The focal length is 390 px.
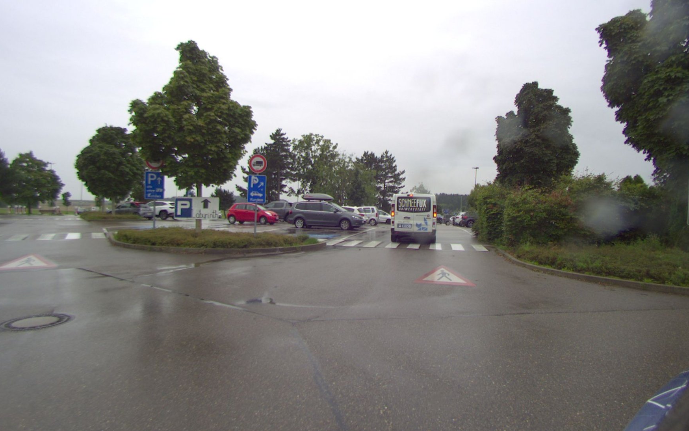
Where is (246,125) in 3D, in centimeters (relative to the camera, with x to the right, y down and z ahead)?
(-334, -292, 1319)

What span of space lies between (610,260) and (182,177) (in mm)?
11879

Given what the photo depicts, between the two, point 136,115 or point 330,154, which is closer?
point 136,115

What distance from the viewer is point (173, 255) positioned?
418 inches

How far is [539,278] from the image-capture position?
315 inches

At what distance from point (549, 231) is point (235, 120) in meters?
10.7

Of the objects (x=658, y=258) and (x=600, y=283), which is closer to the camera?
(x=600, y=283)

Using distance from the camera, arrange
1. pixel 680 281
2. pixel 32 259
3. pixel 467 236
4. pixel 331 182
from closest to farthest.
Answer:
pixel 680 281, pixel 32 259, pixel 467 236, pixel 331 182

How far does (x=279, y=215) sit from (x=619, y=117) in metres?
26.9

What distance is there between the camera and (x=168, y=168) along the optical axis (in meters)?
12.3

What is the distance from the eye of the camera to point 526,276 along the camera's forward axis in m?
8.11

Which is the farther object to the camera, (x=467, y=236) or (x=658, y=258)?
(x=467, y=236)

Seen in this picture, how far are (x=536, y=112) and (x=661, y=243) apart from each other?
337 inches

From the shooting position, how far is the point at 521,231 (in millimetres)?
12187

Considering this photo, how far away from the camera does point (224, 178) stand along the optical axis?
1343 cm

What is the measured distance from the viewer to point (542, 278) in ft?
25.9

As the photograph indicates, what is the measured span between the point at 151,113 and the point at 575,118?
56.0ft

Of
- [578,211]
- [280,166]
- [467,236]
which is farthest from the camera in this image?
[280,166]

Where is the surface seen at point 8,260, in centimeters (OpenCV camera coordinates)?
(-786, 102, 919)

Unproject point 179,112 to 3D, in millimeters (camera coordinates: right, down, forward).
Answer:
(-5108, -3045, 12012)

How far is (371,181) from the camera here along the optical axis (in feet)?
200

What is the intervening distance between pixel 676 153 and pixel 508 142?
34.1 feet

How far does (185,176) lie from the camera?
12505 mm
